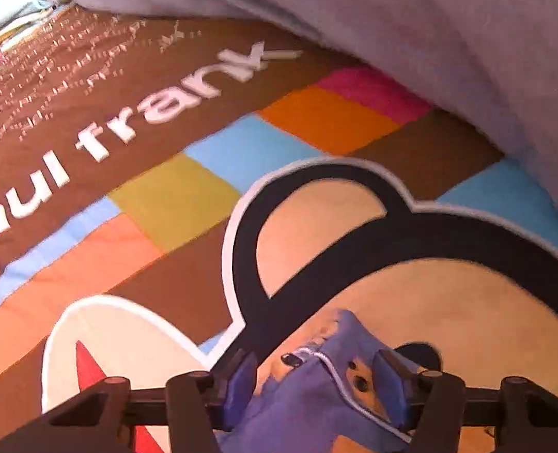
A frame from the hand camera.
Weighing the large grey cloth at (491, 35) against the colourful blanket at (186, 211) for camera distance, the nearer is the large grey cloth.
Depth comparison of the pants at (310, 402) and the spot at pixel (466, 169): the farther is the spot at pixel (466, 169).
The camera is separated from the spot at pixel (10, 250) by 26.5 centimeters.
